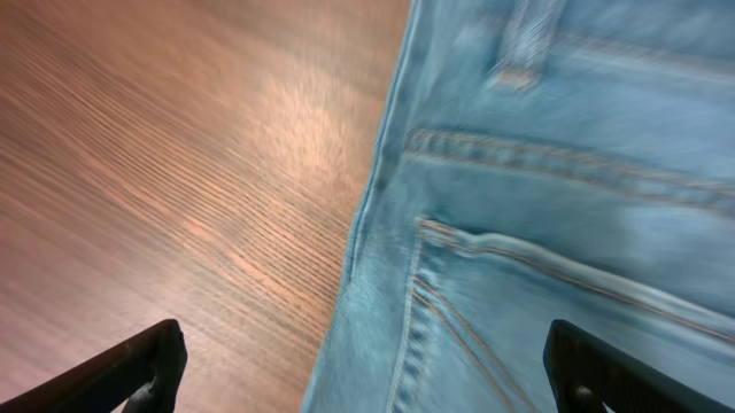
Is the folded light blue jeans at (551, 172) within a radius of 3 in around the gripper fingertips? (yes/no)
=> No.
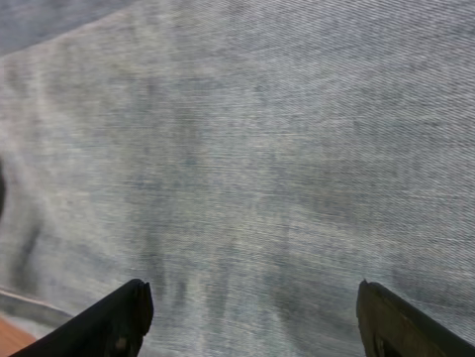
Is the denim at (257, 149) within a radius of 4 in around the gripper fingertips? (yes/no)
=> Yes.
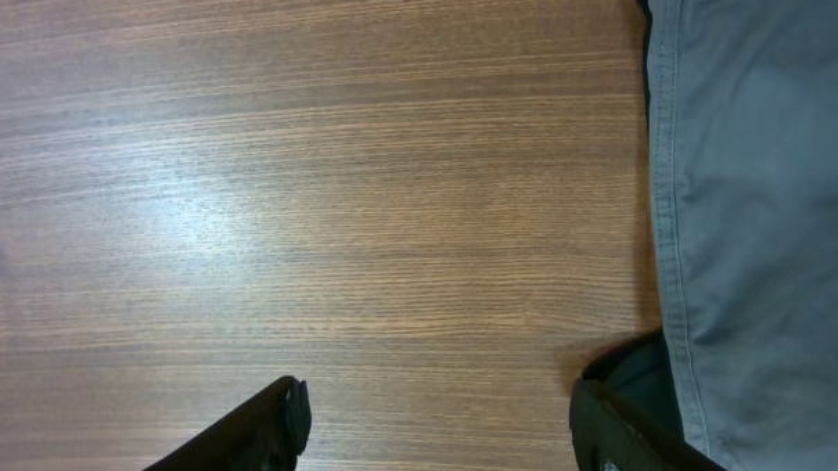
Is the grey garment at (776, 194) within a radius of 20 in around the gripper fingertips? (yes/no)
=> Yes.
